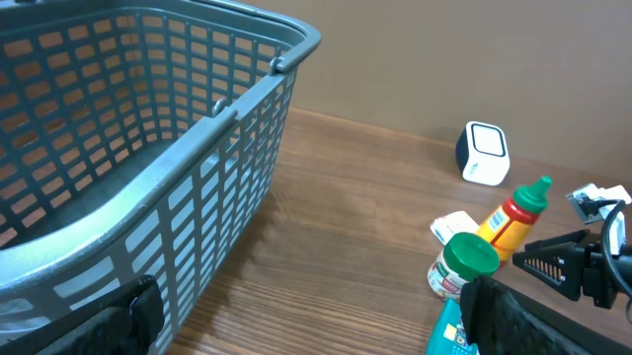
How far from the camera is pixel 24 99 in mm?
341

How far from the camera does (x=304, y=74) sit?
76.0 cm

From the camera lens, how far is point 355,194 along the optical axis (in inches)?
23.56

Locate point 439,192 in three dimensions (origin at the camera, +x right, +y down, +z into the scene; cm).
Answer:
(24.8, 2.9, 64.7)

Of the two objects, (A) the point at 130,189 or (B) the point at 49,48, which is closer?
(A) the point at 130,189

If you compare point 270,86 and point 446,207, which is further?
point 446,207

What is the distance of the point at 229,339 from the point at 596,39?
843 millimetres

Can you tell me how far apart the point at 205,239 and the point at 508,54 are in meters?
0.704

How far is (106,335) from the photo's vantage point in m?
0.072

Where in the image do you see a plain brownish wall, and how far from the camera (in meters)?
(474, 49), 0.673 meters

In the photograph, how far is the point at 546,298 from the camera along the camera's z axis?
1.602 feet

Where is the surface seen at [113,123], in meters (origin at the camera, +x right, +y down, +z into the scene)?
(-0.302, -0.081, 0.471)

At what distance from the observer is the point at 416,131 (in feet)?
2.665

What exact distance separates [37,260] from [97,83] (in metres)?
0.417

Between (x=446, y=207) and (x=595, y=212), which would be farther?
(x=446, y=207)

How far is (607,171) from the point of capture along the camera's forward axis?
0.805 m

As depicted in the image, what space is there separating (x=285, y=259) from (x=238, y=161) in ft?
0.703

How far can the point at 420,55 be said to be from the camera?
0.698m
